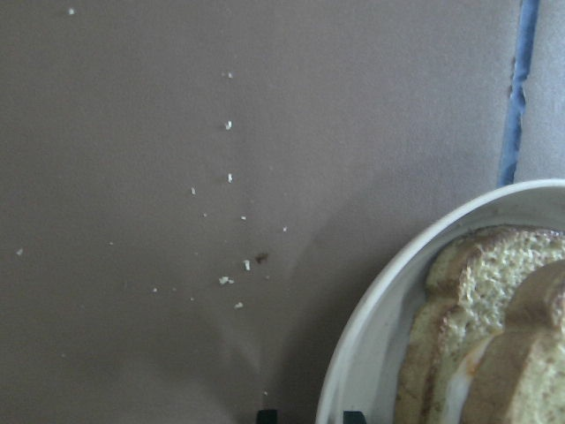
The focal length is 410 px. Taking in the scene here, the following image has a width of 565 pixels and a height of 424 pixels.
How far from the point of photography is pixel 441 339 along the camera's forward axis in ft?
0.500

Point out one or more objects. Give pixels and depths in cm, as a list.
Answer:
- sandwich (482, 296): 15.5 cm

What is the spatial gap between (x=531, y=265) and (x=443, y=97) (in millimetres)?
77

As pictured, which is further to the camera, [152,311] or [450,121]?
[450,121]

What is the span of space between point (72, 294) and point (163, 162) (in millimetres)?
54

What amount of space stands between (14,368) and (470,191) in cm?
18.9

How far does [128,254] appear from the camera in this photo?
14.3cm

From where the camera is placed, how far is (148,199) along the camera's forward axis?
14.4 cm

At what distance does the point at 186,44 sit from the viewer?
5.71 inches

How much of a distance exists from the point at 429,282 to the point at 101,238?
0.404 feet

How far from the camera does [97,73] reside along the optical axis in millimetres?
138

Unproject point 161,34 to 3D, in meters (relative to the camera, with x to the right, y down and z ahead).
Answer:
(-0.042, -0.062, 0.142)

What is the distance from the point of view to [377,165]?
6.63 inches

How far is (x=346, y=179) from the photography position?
165 millimetres

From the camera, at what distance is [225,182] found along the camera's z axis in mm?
151

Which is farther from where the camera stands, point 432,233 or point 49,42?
point 432,233

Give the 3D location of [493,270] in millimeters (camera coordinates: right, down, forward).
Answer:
(80, 21, 155)
